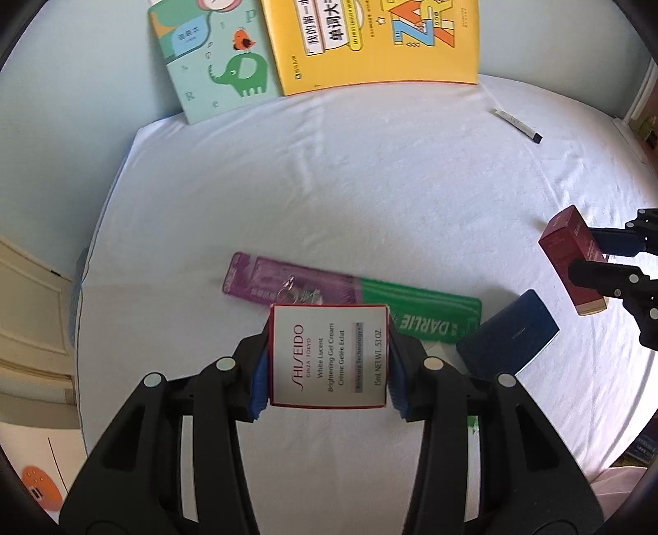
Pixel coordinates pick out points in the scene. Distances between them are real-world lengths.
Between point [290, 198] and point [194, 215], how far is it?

Approx. 12.0 centimetres

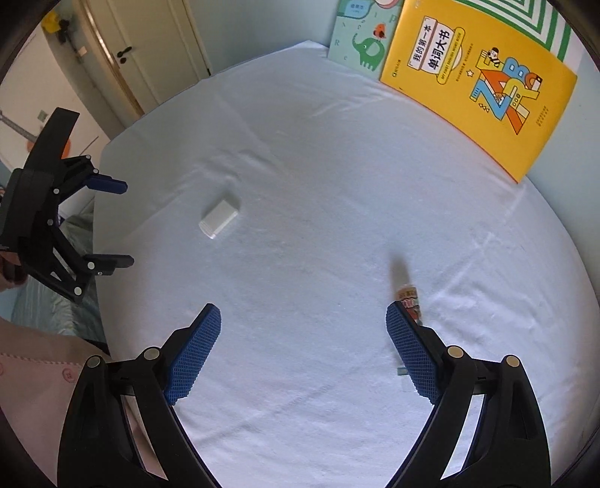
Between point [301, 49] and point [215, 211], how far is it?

Approx. 55.2 centimetres

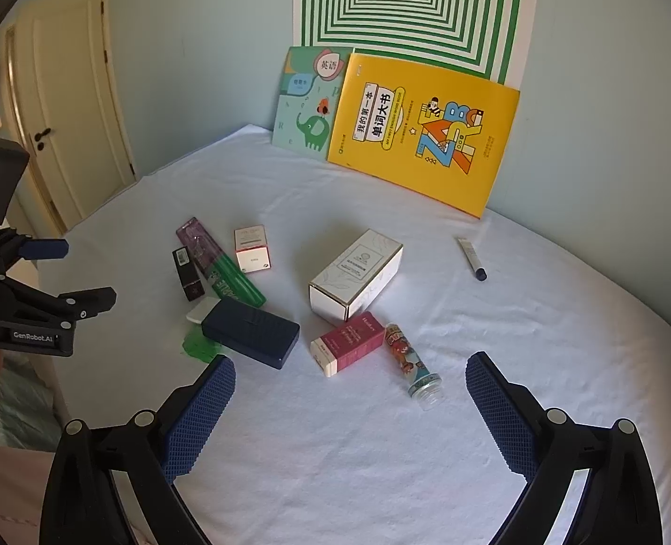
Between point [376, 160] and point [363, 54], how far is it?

Approx. 22.0 centimetres

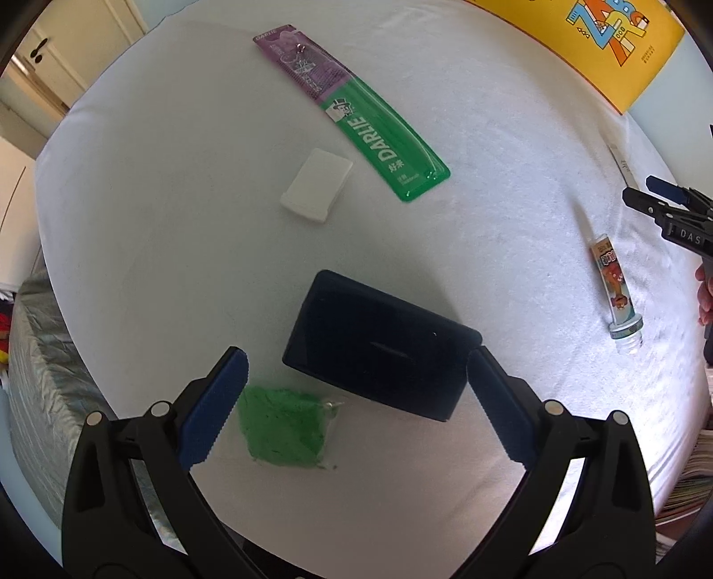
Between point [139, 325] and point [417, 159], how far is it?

Approx. 22.4 centimetres

